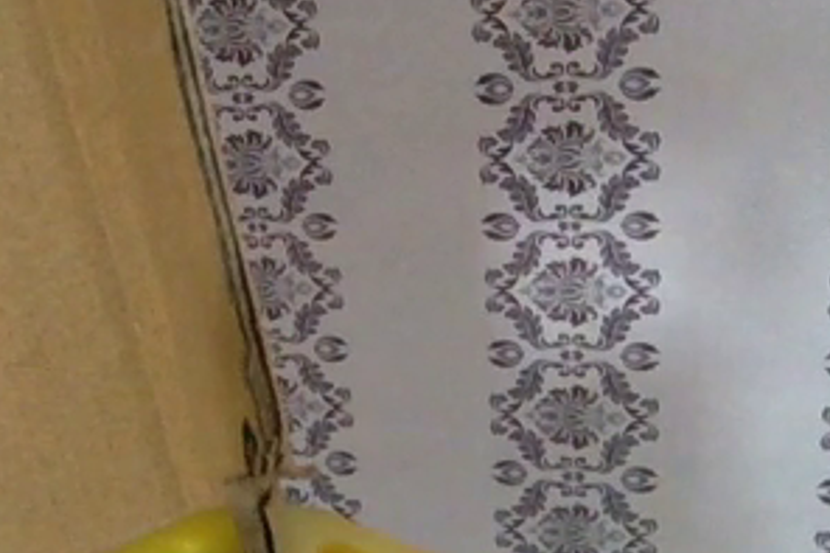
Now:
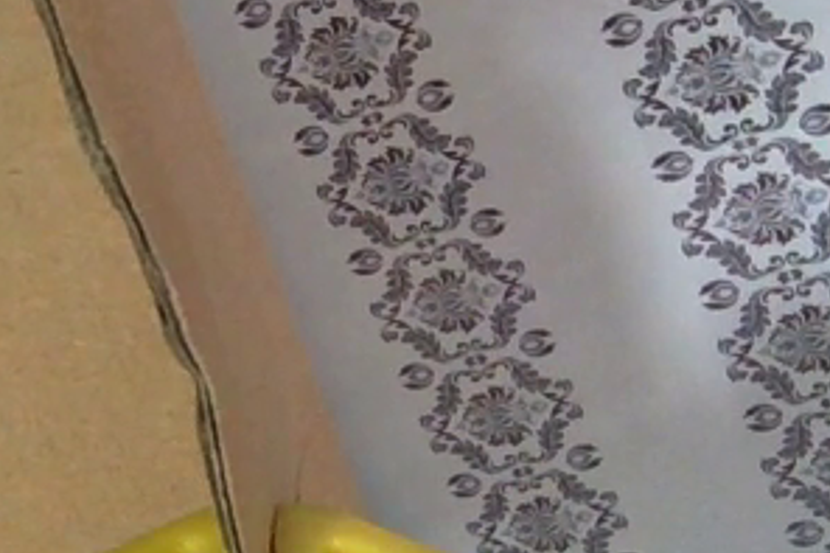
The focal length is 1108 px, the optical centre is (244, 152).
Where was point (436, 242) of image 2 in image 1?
[267, 230]
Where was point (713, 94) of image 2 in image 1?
[555, 172]
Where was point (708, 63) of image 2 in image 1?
[559, 143]
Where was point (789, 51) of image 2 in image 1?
[632, 156]
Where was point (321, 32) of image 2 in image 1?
[219, 1]
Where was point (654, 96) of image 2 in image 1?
[503, 158]
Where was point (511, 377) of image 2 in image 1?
[298, 372]
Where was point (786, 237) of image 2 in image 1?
[578, 320]
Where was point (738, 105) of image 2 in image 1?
[574, 190]
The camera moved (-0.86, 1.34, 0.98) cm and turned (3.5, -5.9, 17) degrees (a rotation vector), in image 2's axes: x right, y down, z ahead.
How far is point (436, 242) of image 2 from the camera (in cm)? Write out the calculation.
In image 1: (267, 230)
Lens distortion: small
With the camera's turn undone = (267, 230) rotated by (-3.5, 5.9, -17) degrees = (413, 271)
Parallax in y = 271 − 242 = 29 px
Pixels from centre = 271 − 152 = 119 px
Depth = (focal length × move down − pixels from centre × move ahead) ÷ parallax = (1108 × 1.34 − 119 × 0.98) ÷ 29 = (1484.72 − 116.62) ÷ 29 = 1368.1 ÷ 29 = 47.2 cm
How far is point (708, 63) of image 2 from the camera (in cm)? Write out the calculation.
In image 1: (559, 143)
Lens distortion: small
With the camera's turn undone = (559, 143) rotated by (-3.5, 5.9, -17) degrees = (677, 99)
Parallax in y = 99 − 63 = 36 px
Pixels from centre = 99 − 152 = -53 px
Depth = (focal length × move down − pixels from centre × move ahead) ÷ parallax = (1108 × 1.34 − (-53) × 0.98) ÷ 36 = (1484.72 − (-51.94)) ÷ 36 = 1536.66 ÷ 36 = 42.7 cm
